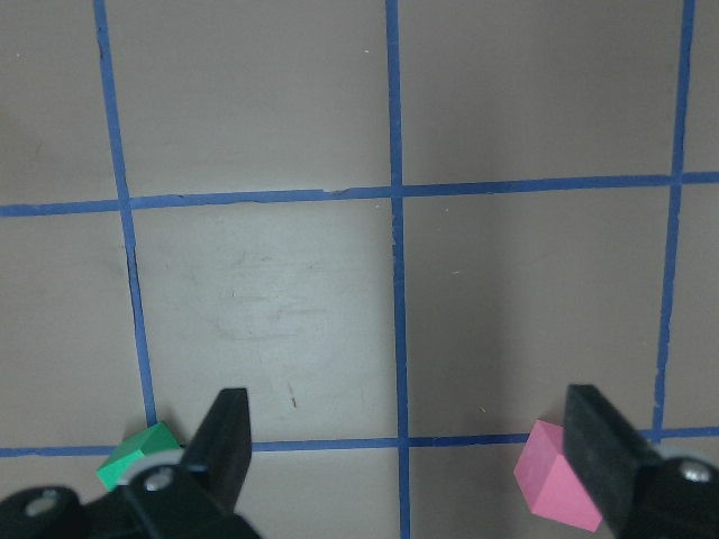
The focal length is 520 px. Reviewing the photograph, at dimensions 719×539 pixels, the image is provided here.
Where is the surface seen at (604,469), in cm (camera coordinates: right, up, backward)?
(5.3, -4.5, -11.5)

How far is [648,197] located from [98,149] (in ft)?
1.59

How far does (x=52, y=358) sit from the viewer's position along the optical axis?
490 mm

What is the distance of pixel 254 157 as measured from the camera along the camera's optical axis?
457 millimetres

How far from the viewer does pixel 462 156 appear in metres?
0.45

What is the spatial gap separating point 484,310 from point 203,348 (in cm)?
26.3

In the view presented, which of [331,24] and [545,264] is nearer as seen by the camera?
[331,24]

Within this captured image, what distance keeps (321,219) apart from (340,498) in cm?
27.4

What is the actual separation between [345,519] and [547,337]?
26.6 cm

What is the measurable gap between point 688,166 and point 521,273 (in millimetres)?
169

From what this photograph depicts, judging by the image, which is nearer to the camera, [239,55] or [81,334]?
[239,55]

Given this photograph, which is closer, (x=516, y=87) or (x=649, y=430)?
(x=516, y=87)

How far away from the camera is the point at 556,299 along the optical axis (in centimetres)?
47.2

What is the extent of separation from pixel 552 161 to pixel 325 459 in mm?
348

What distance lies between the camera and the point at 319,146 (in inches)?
17.87

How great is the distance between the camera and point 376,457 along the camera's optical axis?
503 mm

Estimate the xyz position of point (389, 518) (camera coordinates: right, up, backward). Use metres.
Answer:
(0.025, -0.247, -0.513)

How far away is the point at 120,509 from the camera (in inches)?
3.70

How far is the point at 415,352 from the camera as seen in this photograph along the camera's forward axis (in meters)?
0.48

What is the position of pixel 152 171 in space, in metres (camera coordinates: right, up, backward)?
(-0.188, 0.086, -0.460)

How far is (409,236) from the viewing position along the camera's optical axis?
46.6 cm
